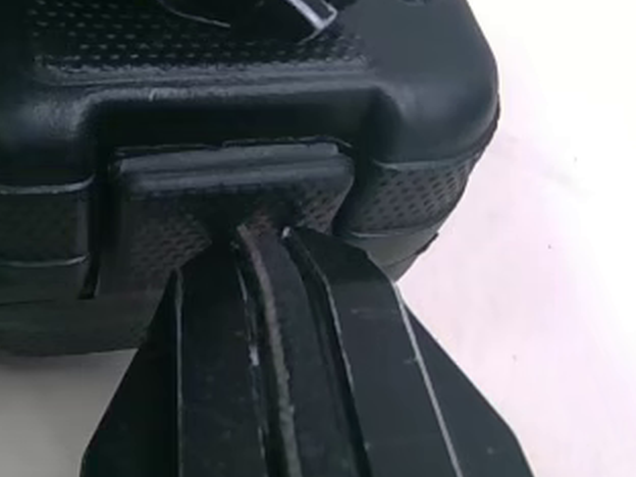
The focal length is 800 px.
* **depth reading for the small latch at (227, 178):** 3 inches
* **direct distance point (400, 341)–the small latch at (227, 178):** 1 inch
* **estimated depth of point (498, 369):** 6 inches
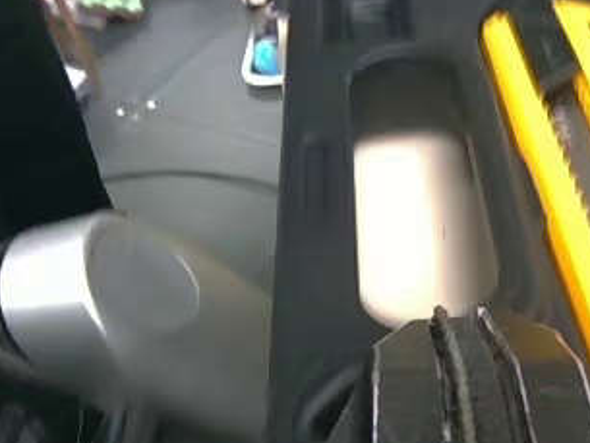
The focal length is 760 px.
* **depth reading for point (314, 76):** 7 inches
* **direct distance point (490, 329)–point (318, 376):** 2 inches
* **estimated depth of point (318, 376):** 5 inches
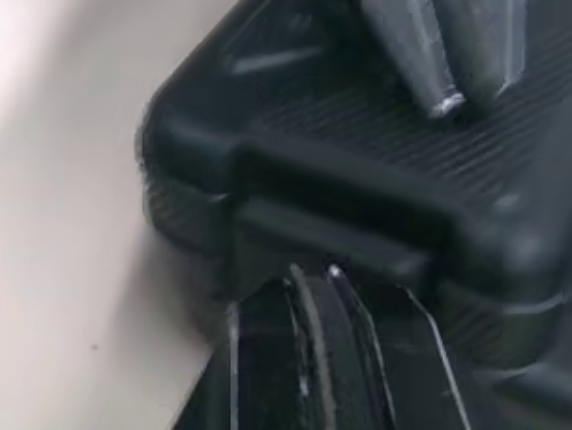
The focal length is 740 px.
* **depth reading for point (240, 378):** 3 inches
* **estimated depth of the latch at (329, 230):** 4 inches
